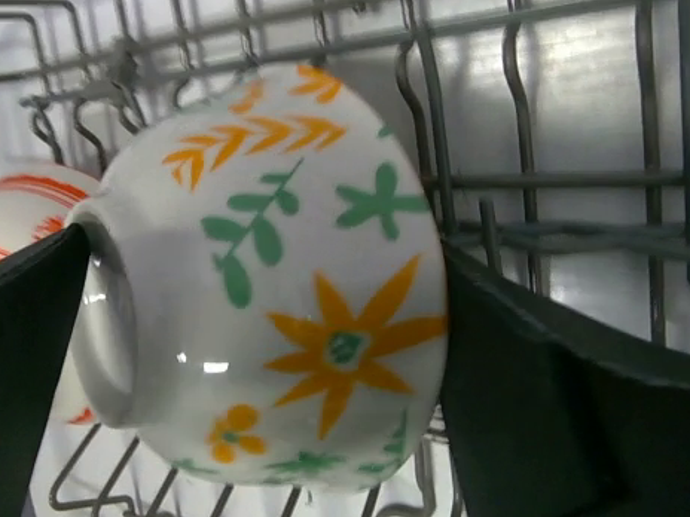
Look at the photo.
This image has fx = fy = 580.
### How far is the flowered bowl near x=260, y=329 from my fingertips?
Something like 44 mm.

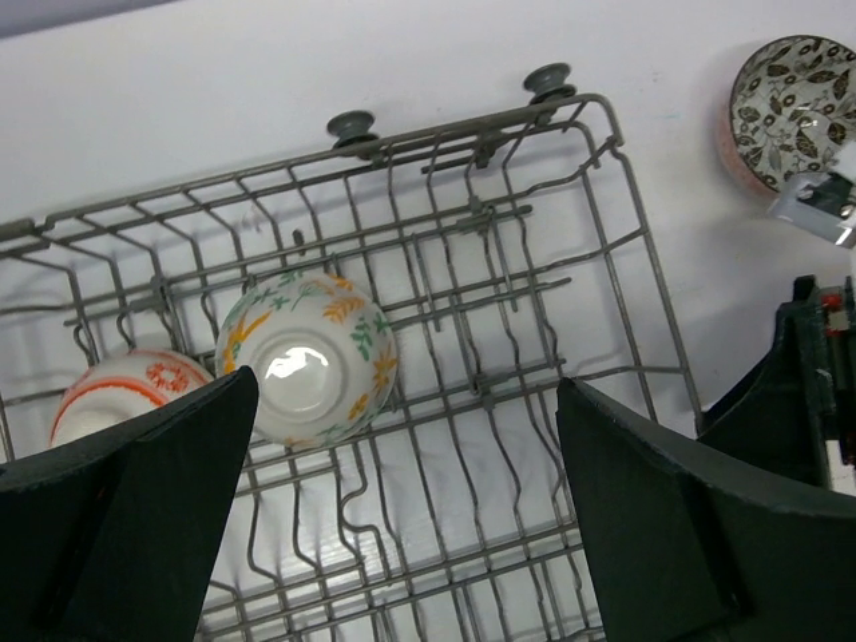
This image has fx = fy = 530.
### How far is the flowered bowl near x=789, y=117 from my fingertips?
Something like 422 mm.

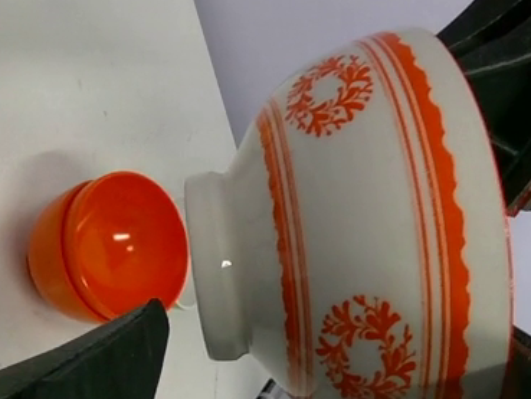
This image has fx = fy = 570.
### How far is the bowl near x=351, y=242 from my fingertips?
Something like 46 mm.

